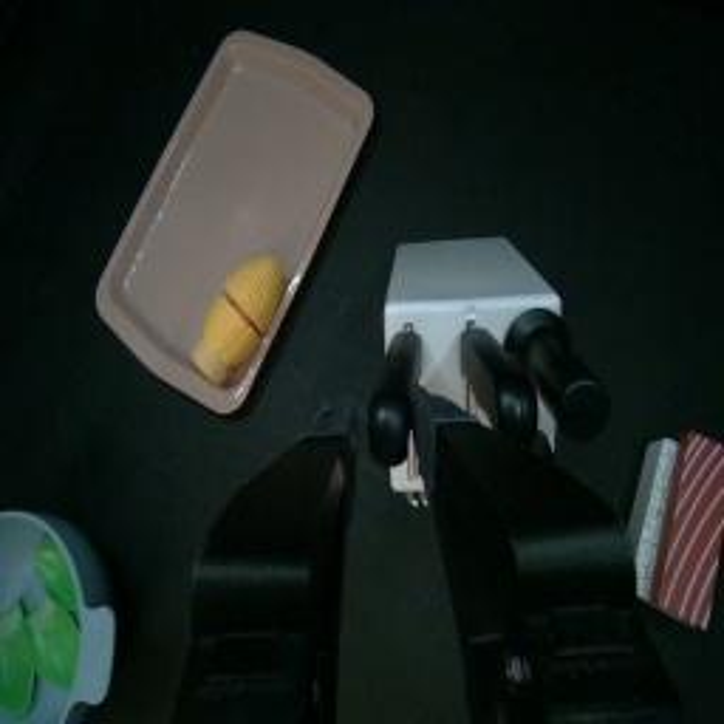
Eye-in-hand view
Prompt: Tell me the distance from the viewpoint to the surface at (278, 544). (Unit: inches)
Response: 2.9 in.

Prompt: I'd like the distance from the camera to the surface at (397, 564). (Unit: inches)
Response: 11.1 in.

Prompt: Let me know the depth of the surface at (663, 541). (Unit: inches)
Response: 9.5 in.

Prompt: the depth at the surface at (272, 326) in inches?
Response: 12.6 in.

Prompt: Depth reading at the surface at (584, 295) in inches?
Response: 11.6 in.

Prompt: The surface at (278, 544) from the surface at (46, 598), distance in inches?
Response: 13.5 in.

